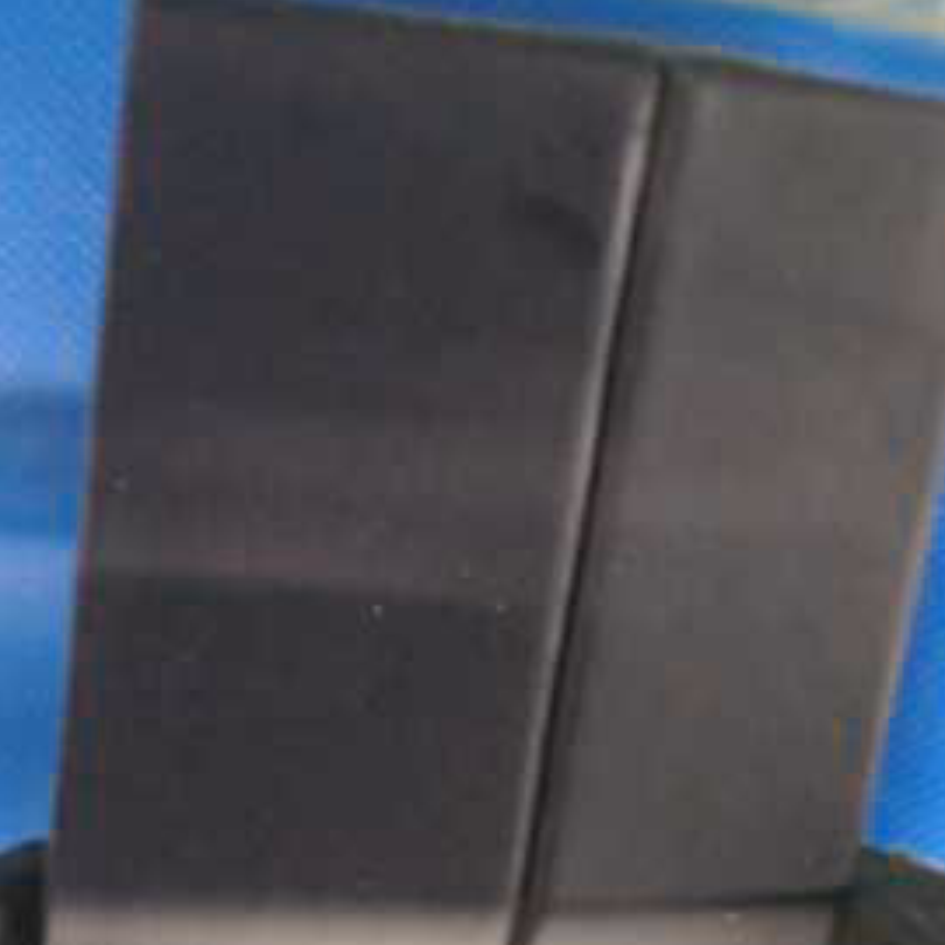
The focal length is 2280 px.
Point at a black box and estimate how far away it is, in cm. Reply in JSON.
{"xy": [523, 351], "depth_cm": 13.4}
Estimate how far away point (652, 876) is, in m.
0.147
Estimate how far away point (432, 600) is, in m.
0.139
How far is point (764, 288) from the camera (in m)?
0.135
